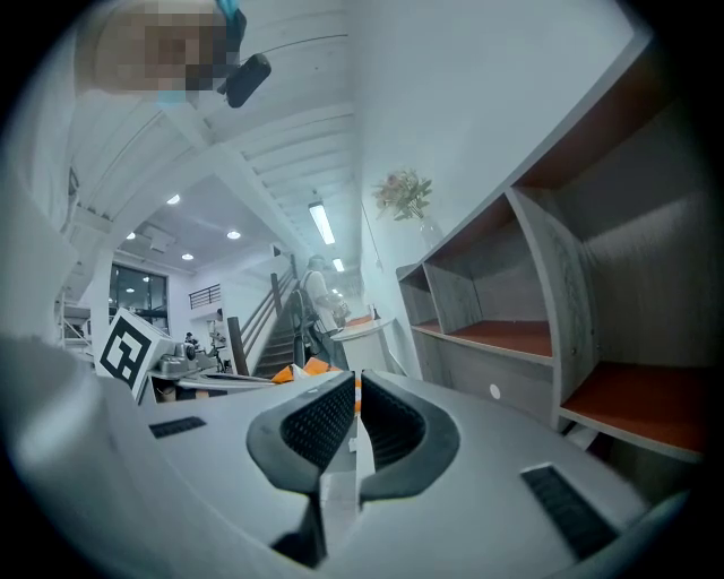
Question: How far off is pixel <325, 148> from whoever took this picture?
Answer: about 1564 mm

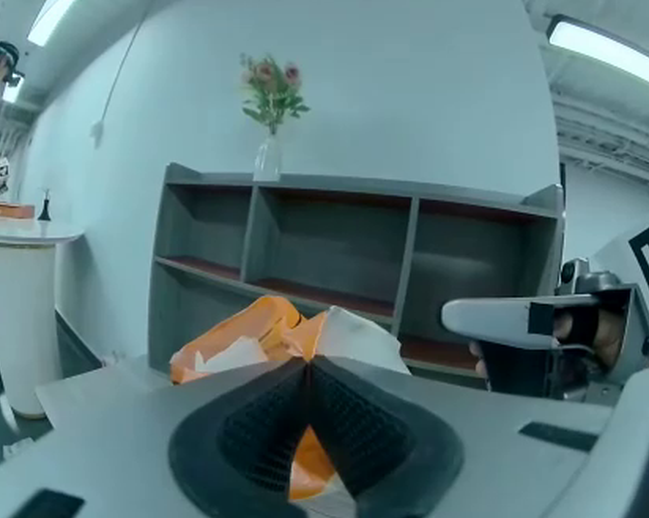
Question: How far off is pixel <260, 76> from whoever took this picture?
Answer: about 409 mm

